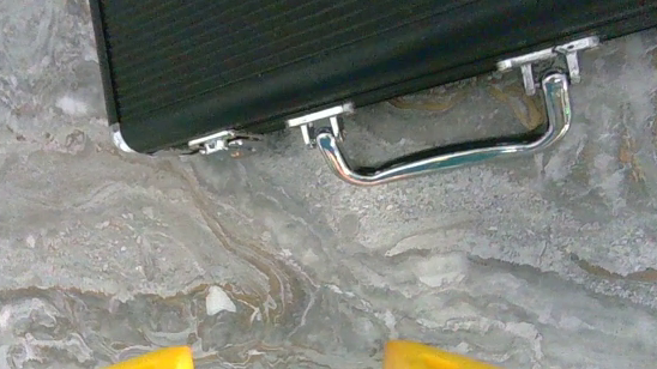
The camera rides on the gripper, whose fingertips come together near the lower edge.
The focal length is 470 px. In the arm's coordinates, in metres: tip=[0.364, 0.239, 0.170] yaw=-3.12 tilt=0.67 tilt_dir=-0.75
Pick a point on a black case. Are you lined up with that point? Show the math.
Black case: at (246, 16)
Going straight down, the gripper lands at: (442, 261)
Offset right in the image ≈ -0.063 m
Offset up in the image ≈ 0.108 m
Image right, in the arm's axes = (cos(yaw), sin(yaw)) = (cos(-3.12), sin(-3.12)) = (-1.000, -0.022)
Image up, in the arm's axes = (-sin(yaw), cos(yaw)) = (0.022, -1.000)
Move = offset right · image right + offset up · image up = -0.063 · (-1.000, -0.022) + 0.108 · (0.022, -1.000) = (0.065, -0.107) m
Target = tip + move = (0.364, 0.239) + (0.065, -0.107) = (0.429, 0.132) m
Length of the move = √(0.065² + (-0.107)²) = 0.125 m
Lined up (within 0.02 m)? 0.125 ≥ 0.02, so no
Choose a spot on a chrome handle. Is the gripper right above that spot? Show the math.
Chrome handle: at (453, 156)
Going straight down, the gripper lands at: (442, 261)
Offset right in the image ≈ 0.008 m
Offset up in the image ≈ 0.050 m
Image right, in the arm's axes = (cos(yaw), sin(yaw)) = (cos(-3.12), sin(-3.12)) = (-1.000, -0.022)
Image up, in the arm's axes = (-sin(yaw), cos(yaw)) = (0.022, -1.000)
Move = offset right · image right + offset up · image up = 0.008 · (-1.000, -0.022) + 0.050 · (0.022, -1.000) = (-0.007, -0.050) m
Target = tip + move = (0.364, 0.239) + (-0.007, -0.050) = (0.357, 0.189) m
Length of the move = √((-0.007)² + (-0.050)²) = 0.050 m
Lined up (within 0.02 m)? 0.050 ≥ 0.02, so no
